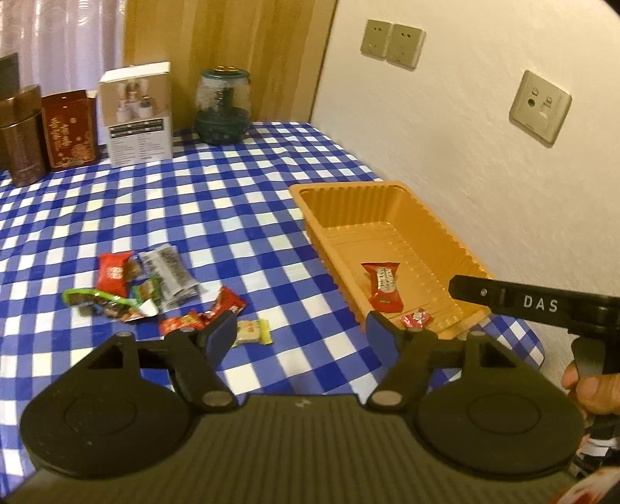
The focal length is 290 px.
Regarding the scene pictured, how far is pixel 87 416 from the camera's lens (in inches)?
1.69

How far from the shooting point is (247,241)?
40.0cm

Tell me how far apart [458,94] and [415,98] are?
0.334 feet

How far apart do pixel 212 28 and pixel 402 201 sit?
559 mm

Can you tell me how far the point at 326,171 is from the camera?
0.591 meters

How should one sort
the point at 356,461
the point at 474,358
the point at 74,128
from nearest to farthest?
the point at 356,461
the point at 474,358
the point at 74,128

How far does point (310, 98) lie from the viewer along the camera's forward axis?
2.474 feet

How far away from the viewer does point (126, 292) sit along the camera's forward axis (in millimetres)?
296

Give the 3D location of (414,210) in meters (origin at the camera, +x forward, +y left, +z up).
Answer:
(0.445, -0.185, 0.057)

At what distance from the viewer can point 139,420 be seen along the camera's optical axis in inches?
1.83

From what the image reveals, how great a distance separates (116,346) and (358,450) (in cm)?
7.8

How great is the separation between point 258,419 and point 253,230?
1.226ft

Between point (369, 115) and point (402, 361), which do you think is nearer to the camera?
point (402, 361)

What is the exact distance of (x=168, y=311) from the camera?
0.967ft

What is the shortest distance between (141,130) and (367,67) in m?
0.507

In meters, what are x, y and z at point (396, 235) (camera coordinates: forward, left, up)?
(0.470, -0.161, 0.017)

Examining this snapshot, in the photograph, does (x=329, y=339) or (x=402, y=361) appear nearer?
(x=402, y=361)

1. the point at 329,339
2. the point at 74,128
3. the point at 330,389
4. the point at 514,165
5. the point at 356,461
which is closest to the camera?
the point at 356,461

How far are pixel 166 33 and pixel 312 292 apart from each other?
613mm

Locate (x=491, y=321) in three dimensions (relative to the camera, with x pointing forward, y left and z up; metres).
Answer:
(0.356, -0.285, -0.115)

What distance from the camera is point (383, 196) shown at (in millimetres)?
466

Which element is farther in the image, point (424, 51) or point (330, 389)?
point (424, 51)

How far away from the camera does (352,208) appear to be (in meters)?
0.450
